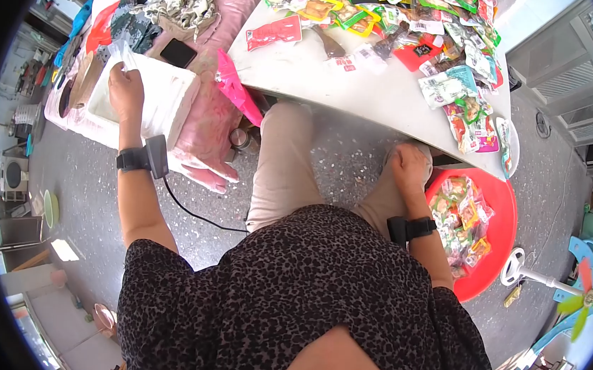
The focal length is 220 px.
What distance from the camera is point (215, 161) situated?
25.02 inches

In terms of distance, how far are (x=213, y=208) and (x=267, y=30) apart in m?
0.757

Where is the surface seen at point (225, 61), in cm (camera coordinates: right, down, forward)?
(-17.7, -29.3, 43.7)

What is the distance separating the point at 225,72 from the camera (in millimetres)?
437

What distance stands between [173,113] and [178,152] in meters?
0.105

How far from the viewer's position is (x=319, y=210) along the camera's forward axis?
434 millimetres

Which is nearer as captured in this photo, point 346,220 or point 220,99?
point 346,220

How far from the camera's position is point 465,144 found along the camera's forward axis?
0.372 m

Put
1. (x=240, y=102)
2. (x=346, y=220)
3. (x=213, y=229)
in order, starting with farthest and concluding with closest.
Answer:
(x=213, y=229), (x=240, y=102), (x=346, y=220)

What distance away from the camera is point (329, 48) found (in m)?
0.394

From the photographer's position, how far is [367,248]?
25.8 centimetres

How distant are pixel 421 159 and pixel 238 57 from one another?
0.477 m

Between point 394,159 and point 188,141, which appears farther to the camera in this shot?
point 188,141

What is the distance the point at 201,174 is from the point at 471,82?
809 millimetres

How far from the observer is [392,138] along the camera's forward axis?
84.1cm

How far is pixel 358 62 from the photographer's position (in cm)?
40.7

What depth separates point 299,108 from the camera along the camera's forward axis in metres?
0.465

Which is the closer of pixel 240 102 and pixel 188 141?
pixel 240 102

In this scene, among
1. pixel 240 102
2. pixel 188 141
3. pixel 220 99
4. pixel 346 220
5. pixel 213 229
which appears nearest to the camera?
pixel 346 220

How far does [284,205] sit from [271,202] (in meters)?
0.028

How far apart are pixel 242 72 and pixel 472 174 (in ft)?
3.634

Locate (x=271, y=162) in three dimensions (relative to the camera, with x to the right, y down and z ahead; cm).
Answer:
(-5.2, -4.8, 44.7)

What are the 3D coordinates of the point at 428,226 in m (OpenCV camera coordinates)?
(0.253, 0.083, 0.355)
